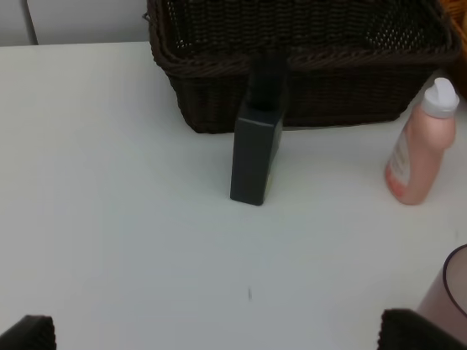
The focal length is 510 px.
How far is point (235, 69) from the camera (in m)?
0.463
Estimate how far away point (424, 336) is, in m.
0.097
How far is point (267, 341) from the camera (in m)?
0.397
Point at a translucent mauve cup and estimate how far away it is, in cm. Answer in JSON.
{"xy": [443, 306], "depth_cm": 32.9}
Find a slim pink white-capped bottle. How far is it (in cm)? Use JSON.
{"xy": [428, 133], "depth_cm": 42.5}
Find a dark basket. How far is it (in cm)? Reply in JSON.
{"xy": [363, 54], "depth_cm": 47.3}
